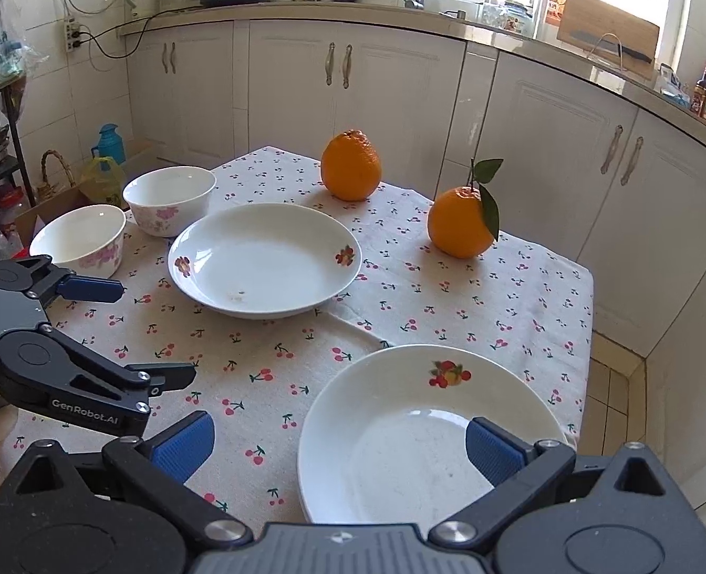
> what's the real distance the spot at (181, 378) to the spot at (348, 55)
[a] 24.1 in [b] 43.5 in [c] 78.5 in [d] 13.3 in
b
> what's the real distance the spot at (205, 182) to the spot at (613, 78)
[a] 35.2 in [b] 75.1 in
a
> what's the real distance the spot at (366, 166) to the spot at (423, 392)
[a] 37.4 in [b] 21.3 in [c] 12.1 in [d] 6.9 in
c
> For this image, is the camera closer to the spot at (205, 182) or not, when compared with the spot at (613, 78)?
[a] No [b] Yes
b
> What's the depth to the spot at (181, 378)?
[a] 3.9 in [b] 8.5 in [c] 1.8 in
b
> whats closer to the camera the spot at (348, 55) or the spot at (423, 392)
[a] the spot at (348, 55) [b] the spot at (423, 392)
b
